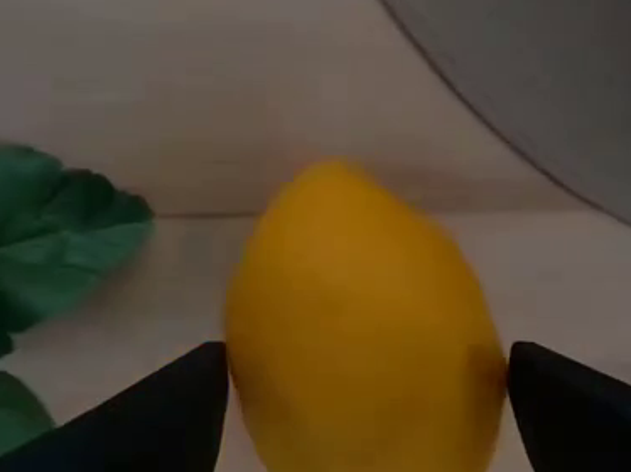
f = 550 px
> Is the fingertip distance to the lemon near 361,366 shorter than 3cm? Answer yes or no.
yes
